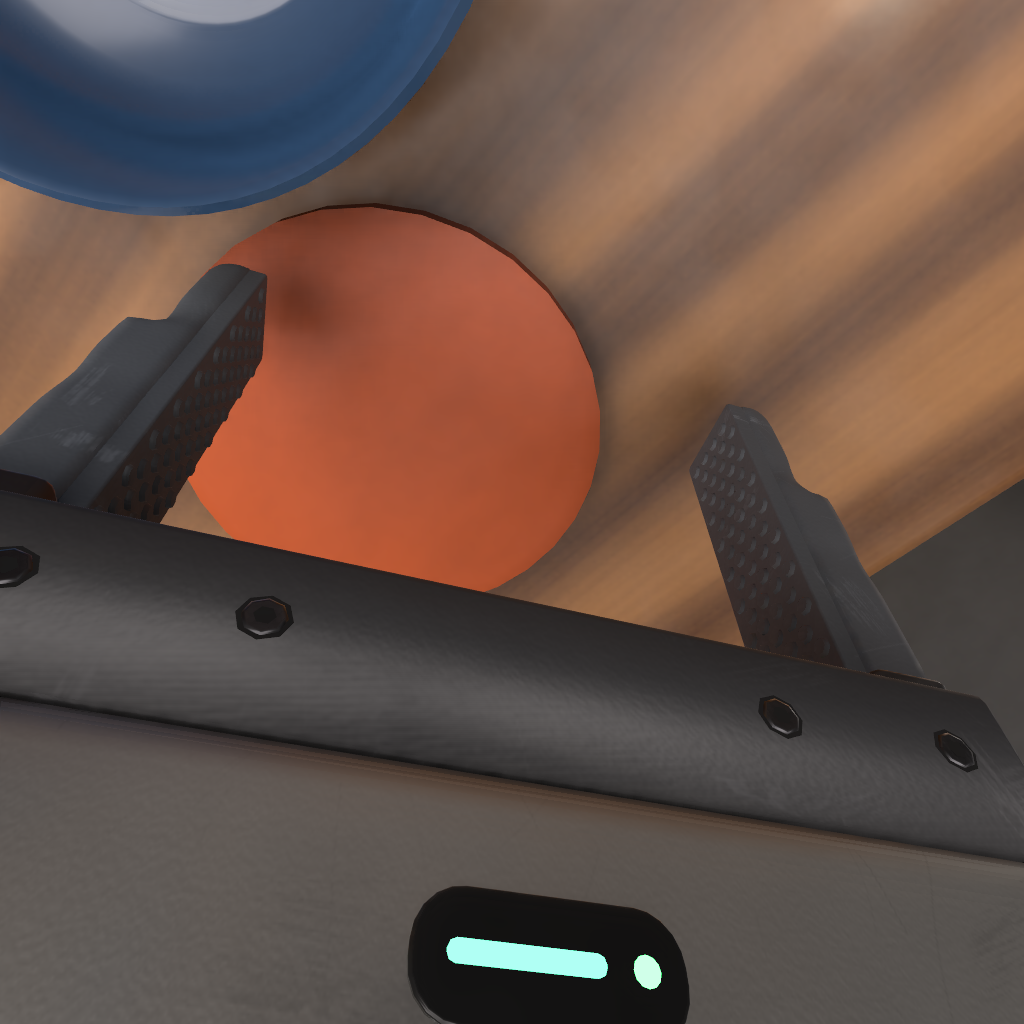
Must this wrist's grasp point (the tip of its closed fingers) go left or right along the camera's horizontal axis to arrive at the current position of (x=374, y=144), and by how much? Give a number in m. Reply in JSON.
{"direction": "left", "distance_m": 0.027}

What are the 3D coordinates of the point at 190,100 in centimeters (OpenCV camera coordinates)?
(-6.1, -7.8, 12.8)

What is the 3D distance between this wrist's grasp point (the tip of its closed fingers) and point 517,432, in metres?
0.022

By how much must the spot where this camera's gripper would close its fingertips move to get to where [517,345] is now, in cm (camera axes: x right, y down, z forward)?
(0.4, -1.0, 0.7)

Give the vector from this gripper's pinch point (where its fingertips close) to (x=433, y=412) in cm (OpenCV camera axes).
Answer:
(-1.6, 0.5, 1.6)

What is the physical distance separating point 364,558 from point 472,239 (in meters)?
0.091

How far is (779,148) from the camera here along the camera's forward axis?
14.4 cm

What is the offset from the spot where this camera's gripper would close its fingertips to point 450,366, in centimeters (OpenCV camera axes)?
(-1.2, -0.5, 1.0)

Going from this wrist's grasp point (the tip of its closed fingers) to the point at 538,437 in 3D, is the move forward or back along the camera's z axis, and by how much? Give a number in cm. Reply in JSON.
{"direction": "forward", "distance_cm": 2.0}

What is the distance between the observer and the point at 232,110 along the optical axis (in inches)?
5.03

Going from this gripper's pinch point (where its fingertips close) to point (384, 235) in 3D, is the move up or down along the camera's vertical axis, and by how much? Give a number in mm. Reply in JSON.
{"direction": "up", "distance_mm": 30}

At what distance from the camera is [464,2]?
95mm

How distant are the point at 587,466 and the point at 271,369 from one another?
8.1 cm

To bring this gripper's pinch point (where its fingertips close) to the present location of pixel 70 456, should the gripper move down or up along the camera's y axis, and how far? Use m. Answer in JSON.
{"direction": "down", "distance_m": 0.022}

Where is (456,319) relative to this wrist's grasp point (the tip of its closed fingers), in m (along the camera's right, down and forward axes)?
(-0.010, -0.015, 0.004)

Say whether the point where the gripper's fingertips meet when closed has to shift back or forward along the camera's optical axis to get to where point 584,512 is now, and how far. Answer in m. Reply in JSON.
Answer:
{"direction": "forward", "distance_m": 0.043}

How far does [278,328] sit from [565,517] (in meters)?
0.086

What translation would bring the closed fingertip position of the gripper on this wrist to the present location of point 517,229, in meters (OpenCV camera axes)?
(0.004, -0.035, 0.003)

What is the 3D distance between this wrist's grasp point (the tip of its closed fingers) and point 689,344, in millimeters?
51

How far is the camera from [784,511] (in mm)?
124
